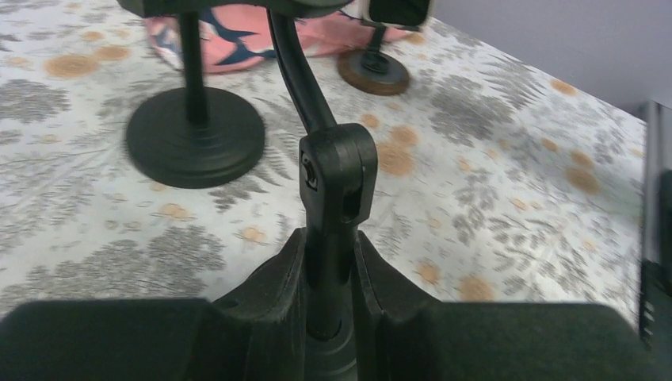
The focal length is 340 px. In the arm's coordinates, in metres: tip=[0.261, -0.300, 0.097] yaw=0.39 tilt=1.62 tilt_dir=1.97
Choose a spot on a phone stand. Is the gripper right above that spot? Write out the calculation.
Phone stand: at (372, 71)
Going straight down, the gripper lands at: (304, 317)
Error right in the picture ≈ 0.059 m
Error up in the picture ≈ 0.293 m
Picture right, in the arm's axes = (cos(yaw), sin(yaw)) = (cos(0.39), sin(0.39)) = (0.925, 0.380)
Picture up, in the arm's axes = (-sin(yaw), cos(yaw)) = (-0.380, 0.925)
Move = error right · picture right + error up · picture up = 0.059 · (0.925, 0.380) + 0.293 · (-0.380, 0.925) = (-0.057, 0.293) m
Target = tip + move = (0.261, -0.300) + (-0.057, 0.293) = (0.204, -0.007) m
Distance to move = √((-0.057)² + 0.293²) = 0.298 m
Lined up (within 0.02 m)? 0.298 ≥ 0.02, so no
